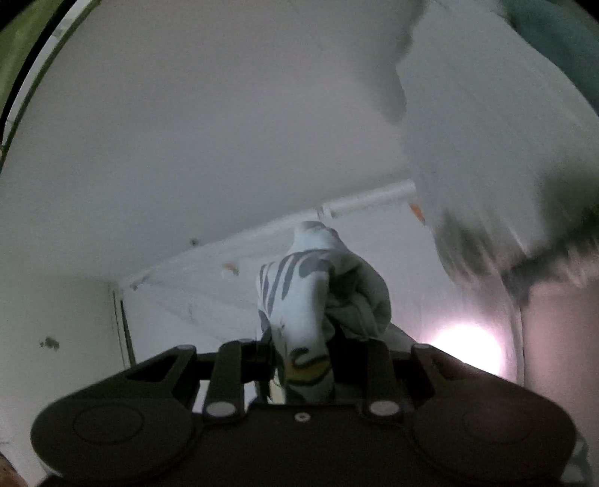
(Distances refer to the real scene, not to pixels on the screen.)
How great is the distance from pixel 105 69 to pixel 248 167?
12.86 inches

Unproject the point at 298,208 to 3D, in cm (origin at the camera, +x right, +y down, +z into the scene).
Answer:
(-1.7, -13.7, 73.0)

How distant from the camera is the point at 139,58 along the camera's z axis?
0.658 feet

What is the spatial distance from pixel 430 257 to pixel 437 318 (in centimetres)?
15.2

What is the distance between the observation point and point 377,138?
0.47 metres

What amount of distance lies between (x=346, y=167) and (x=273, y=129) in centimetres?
21.5

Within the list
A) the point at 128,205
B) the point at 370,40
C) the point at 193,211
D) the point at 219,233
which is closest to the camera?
the point at 370,40

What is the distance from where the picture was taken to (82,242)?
0.60 meters

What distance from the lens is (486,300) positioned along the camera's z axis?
581 millimetres

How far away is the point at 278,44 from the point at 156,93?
15.8 centimetres

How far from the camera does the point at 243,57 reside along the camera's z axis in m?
0.25

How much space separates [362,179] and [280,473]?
64.6 cm

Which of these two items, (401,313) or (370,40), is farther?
(401,313)

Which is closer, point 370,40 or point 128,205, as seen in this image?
point 370,40

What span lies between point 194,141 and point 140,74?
15.9 cm

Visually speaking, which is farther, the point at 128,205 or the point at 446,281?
the point at 446,281

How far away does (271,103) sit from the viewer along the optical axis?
340 millimetres

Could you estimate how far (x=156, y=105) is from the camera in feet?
0.92

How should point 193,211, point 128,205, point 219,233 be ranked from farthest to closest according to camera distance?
point 219,233 > point 193,211 > point 128,205

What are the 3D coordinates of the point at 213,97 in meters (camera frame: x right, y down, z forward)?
(-0.118, -0.211, 0.304)

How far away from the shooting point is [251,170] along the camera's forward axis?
508mm

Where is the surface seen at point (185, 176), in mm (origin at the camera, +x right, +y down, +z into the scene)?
(-222, -155, 468)

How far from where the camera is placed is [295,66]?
28.0cm
